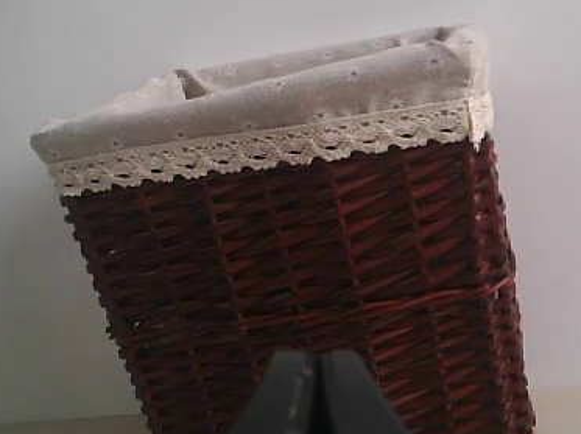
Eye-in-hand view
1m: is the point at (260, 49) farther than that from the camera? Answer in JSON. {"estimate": false}
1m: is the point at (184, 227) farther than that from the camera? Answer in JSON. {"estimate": false}
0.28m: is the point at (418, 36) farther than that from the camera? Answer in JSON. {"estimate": true}
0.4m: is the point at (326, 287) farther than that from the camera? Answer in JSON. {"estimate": true}
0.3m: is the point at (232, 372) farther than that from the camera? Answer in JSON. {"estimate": true}
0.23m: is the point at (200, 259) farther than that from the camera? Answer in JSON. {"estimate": true}
